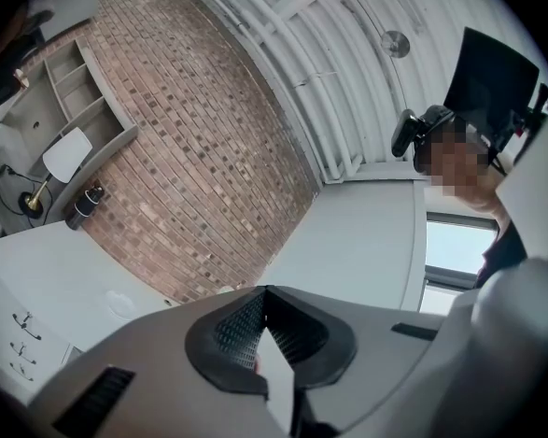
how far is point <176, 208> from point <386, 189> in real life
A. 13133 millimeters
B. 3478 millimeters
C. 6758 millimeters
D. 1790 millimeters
D
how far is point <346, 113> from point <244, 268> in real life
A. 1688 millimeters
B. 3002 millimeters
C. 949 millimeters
A
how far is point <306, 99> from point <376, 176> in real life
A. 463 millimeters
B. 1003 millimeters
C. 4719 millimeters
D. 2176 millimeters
B
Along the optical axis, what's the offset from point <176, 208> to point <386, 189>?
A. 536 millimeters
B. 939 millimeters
A
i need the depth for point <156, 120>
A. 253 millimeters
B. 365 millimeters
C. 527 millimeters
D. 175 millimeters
C
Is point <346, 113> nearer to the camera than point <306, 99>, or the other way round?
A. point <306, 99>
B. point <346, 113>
A
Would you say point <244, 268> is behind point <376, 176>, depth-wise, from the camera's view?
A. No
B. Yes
A
